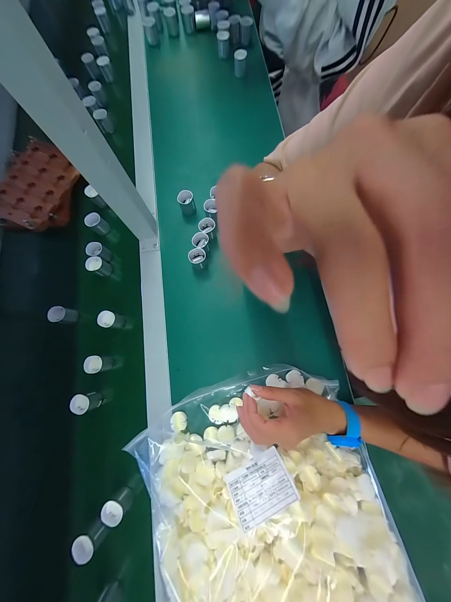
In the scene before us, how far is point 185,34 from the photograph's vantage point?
1.832ft

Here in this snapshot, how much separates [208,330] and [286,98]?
0.843m

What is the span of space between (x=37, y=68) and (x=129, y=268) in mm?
364

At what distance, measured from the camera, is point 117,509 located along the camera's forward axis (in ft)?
0.968

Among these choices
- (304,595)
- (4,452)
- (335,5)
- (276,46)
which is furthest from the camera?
(276,46)

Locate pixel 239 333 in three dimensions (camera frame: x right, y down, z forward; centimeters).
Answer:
(3.1, 7.3, 46.0)

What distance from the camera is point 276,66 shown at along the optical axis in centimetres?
64.1

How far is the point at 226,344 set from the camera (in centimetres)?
45.7

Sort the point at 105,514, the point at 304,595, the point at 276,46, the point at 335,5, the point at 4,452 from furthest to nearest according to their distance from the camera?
1. the point at 276,46
2. the point at 335,5
3. the point at 4,452
4. the point at 105,514
5. the point at 304,595

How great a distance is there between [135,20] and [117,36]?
0.252 ft

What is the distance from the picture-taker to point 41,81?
17.9 centimetres

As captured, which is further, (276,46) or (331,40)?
(276,46)

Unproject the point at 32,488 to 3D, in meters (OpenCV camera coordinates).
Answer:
(-0.352, 0.341, 0.379)

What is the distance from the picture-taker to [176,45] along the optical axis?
582 mm

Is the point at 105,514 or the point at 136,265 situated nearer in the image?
the point at 105,514

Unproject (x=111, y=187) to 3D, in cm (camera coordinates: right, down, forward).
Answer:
(-15.6, -15.6, 28.6)

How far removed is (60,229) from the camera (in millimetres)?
451

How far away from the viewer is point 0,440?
1.264 feet

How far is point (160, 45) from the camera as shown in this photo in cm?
58.6

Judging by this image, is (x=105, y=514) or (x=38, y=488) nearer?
(x=105, y=514)

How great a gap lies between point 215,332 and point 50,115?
0.387 m

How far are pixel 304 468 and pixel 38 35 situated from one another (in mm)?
525

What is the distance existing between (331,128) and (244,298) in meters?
0.307
